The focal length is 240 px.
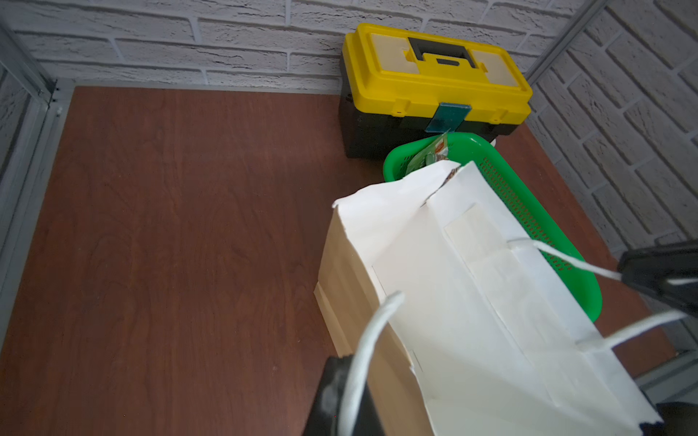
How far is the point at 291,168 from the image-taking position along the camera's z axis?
0.488 m

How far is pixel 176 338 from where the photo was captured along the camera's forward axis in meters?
0.331

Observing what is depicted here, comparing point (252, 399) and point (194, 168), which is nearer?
point (252, 399)

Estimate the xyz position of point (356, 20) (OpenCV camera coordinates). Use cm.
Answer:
(2.3, -40.2, 52.0)

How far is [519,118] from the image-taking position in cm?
48.1

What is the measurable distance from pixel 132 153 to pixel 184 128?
9.7 centimetres

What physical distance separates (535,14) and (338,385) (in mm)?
872

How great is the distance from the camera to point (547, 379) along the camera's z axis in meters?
0.203

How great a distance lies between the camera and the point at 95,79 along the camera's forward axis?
1.622ft

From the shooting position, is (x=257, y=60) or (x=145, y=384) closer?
(x=145, y=384)

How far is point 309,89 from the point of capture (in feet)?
1.971

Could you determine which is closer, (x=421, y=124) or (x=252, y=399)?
(x=252, y=399)

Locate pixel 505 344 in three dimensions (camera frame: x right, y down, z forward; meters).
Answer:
(0.147, 0.105, 0.223)

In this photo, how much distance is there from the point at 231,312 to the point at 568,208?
802 millimetres

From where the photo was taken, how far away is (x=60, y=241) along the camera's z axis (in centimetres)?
35.2

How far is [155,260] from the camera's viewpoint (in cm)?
36.7

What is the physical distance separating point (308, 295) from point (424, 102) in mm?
358
